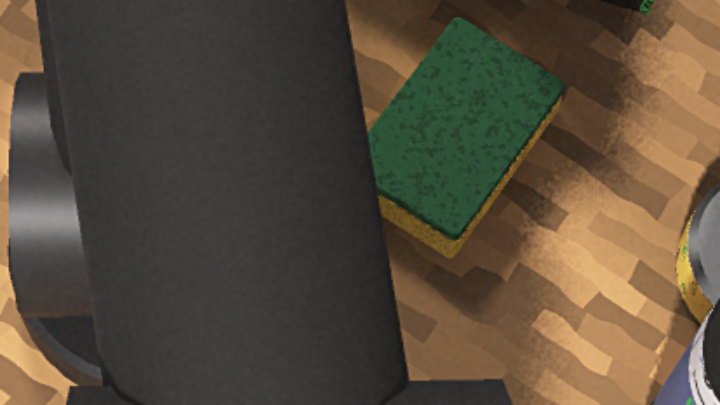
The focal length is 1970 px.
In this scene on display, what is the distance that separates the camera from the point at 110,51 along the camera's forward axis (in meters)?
0.506

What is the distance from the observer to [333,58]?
20.41 inches

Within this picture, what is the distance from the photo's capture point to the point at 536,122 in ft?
3.093

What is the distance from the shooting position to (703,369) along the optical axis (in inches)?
30.38

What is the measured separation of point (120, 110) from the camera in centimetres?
50.3

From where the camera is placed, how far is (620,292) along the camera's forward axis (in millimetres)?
942
